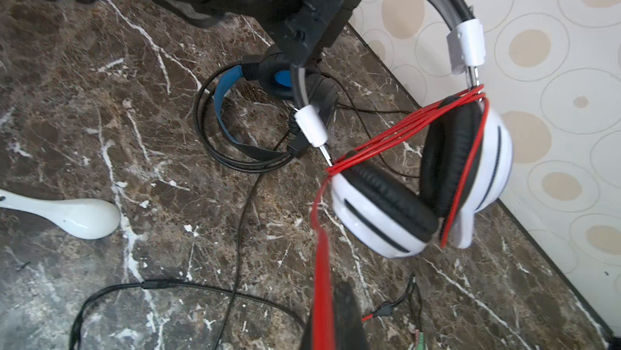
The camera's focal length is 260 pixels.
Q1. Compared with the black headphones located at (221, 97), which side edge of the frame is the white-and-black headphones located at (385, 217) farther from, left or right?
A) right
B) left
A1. B

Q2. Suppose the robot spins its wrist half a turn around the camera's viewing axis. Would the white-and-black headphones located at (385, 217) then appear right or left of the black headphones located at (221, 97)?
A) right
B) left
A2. B

